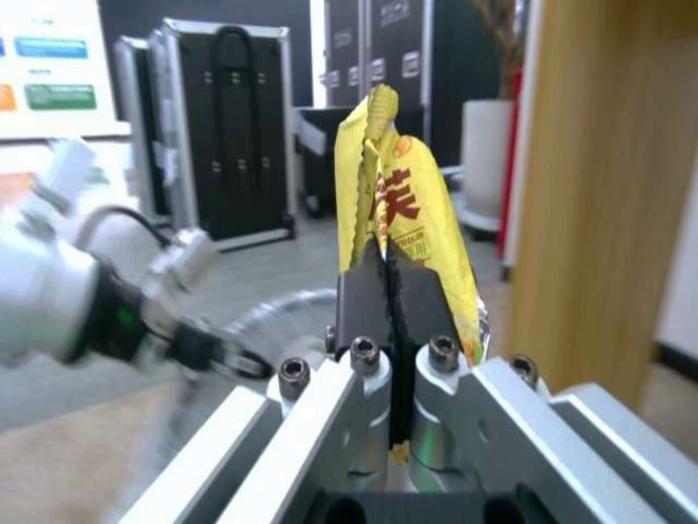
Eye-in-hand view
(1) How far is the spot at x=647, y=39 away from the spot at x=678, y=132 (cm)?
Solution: ~13.9cm
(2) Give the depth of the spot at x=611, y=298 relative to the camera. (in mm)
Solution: I'd estimate 517mm.
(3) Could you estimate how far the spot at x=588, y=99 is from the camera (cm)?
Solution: Depth: 40.8cm.
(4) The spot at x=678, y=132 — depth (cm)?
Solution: Its depth is about 49.6cm.
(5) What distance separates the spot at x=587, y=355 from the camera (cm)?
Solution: Roughly 52.0cm from the viewpoint.
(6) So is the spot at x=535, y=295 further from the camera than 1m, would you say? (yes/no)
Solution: no
